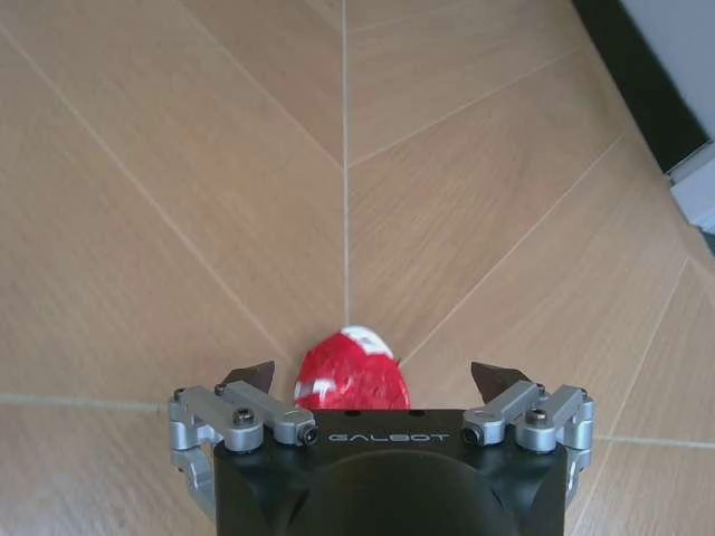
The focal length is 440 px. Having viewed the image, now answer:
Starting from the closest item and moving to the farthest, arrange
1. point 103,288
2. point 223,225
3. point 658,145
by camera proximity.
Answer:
point 103,288
point 223,225
point 658,145

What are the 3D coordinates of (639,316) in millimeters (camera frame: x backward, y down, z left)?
(-416, 43, -278)

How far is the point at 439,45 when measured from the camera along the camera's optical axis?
0.485 metres

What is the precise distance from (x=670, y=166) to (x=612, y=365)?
0.357m

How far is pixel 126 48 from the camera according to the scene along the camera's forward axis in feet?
1.063

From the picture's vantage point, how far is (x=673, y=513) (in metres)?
0.334

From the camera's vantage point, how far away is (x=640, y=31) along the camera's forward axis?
626 mm

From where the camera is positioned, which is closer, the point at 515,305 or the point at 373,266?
the point at 373,266

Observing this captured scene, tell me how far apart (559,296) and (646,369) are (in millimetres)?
102

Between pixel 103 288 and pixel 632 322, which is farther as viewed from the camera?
pixel 632 322

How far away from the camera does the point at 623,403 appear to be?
357mm

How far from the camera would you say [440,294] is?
1.102 ft

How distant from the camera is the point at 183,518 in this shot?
0.219 meters

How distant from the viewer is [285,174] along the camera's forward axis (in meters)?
0.328

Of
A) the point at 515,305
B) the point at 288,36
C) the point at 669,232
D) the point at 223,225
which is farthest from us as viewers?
the point at 669,232

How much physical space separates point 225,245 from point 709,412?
44.6cm

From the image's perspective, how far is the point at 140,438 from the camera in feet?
0.738

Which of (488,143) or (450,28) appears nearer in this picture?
(488,143)

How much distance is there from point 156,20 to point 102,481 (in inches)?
13.14

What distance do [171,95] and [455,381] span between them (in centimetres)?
29.3

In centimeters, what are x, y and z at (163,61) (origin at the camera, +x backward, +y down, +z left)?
(-33.1, -16.1, 14.3)

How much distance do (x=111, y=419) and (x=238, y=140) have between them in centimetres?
20.6

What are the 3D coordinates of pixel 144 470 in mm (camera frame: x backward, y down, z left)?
(-220, 101, 105)
